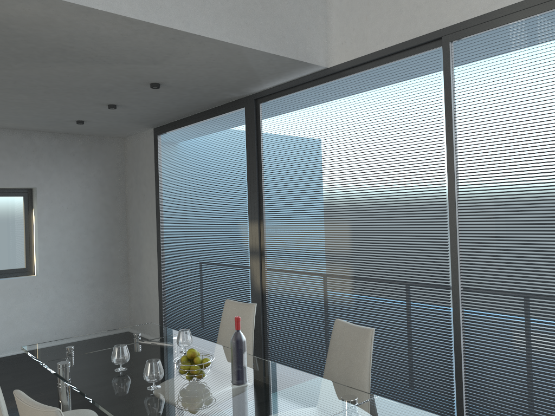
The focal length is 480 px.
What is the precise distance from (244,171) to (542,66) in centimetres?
273

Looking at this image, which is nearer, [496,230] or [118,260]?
[496,230]

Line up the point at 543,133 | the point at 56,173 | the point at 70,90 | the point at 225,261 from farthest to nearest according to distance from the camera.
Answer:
the point at 56,173 → the point at 225,261 → the point at 70,90 → the point at 543,133

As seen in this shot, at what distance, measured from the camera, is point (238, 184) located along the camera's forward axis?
4706 millimetres

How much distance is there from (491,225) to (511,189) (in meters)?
0.24

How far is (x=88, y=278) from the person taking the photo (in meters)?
6.34

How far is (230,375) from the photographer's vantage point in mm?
2483

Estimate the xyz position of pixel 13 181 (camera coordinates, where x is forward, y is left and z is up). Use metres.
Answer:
(5.80, 3.18, 0.32)

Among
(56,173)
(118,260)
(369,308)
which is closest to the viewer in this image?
(369,308)

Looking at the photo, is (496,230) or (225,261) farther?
(225,261)

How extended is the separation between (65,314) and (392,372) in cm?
448

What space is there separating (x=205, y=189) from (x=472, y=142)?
118 inches

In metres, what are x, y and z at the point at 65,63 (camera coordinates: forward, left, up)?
(3.46, 1.52, 1.04)

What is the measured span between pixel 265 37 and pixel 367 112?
0.91 m

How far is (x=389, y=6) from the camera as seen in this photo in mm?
3328

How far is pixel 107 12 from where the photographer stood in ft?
8.65

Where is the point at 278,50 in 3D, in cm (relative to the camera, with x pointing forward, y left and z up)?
(344, -1, 113)

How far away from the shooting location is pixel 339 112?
373 centimetres

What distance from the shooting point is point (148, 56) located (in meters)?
3.36

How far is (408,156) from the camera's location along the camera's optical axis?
10.6 feet

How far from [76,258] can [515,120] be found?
543 centimetres

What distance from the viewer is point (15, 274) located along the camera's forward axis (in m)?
5.96

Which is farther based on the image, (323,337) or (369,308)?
(323,337)
